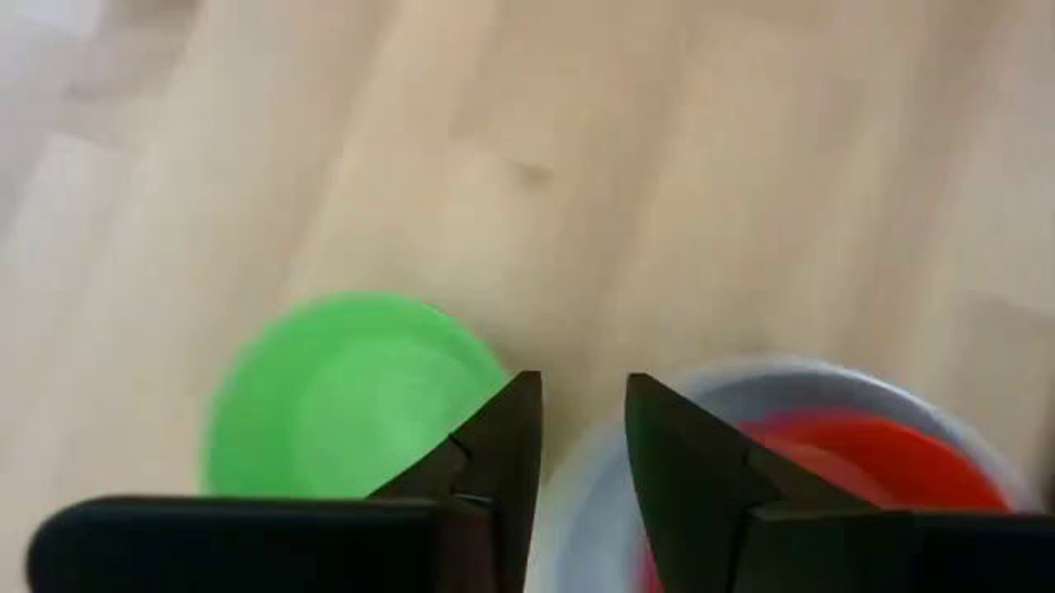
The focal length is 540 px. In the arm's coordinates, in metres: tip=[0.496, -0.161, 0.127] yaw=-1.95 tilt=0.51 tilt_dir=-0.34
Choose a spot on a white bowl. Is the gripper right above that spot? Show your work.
White bowl: pixel (858, 387)
Spot straight below the gripper: (563, 391)
Gap right in the image ≈ 0.112 m
Gap up in the image ≈ 0.000 m
Image right, in the arm's axes = (cos(yaw), sin(yaw)) = (cos(-1.95), sin(-1.95)) = (-0.370, -0.929)
Image up, in the arm's axes = (-sin(yaw), cos(yaw)) = (0.929, -0.370)
Move = gap right · image right + gap up · image up = 0.112 · (-0.370, -0.929) + 0.000 · (0.929, -0.370) = (-0.041, -0.104) m
Target = tip + move = (0.496, -0.161) + (-0.041, -0.104) = (0.455, -0.265) m
Length of the move = √((-0.041)² + (-0.104)²) = 0.112 m
Lined up (within 0.02 m)? 0.112 ≥ 0.02, so no
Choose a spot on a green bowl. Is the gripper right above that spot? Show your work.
Green bowl: pixel (338, 396)
Spot straight below the gripper: (563, 391)
Gap right in the image ≈ -0.101 m
Gap up in the image ≈ -0.003 m
Image right, in the arm's axes = (cos(yaw), sin(yaw)) = (cos(-1.95), sin(-1.95)) = (-0.370, -0.929)
Image up, in the arm's axes = (-sin(yaw), cos(yaw)) = (0.929, -0.370)
Move = gap right · image right + gap up · image up = -0.101 · (-0.370, -0.929) + (-0.003) · (0.929, -0.370) = (0.035, 0.095) m
Target = tip + move = (0.496, -0.161) + (0.035, 0.095) = (0.531, -0.066) m
Length of the move = √(0.035² + 0.095²) = 0.101 m
Lined up (within 0.02 m)? 0.101 ≥ 0.02, so no
